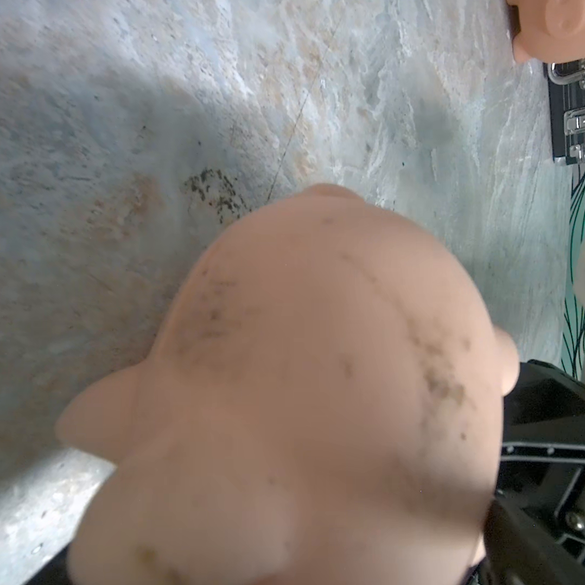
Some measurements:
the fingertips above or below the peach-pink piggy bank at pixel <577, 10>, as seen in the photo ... below
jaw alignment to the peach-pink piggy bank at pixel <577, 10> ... right: 0.221 m and up: 0.155 m
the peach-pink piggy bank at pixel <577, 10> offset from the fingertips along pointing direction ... 0.301 m
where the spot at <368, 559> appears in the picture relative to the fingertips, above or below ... below
